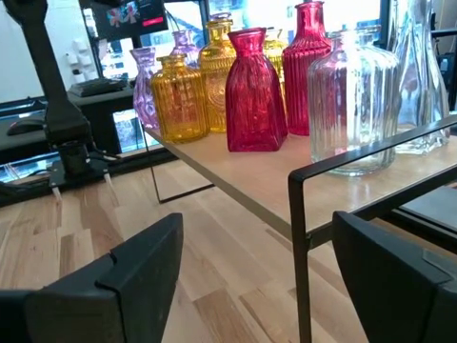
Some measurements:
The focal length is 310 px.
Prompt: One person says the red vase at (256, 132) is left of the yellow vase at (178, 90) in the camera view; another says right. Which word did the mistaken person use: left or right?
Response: Left

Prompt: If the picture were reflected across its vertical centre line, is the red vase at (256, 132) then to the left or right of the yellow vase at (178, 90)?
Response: Left

